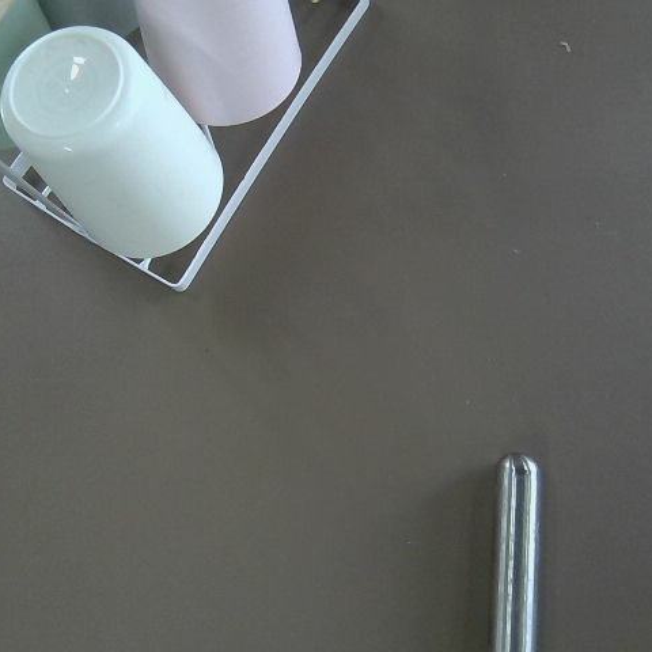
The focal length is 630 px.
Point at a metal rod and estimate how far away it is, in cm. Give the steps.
Location: (519, 478)
Edge pixels: (494, 552), (539, 553)
Apparent span = √((539 - 494)² + (553 - 552)²) = 45 px
Physical span ≈ 2.3 cm
Depth = focal length × physical span / apparent span = 630 × 2.3 / 45 = 32.2 cm
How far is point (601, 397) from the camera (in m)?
0.364
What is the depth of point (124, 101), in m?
0.230
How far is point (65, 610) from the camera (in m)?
0.359
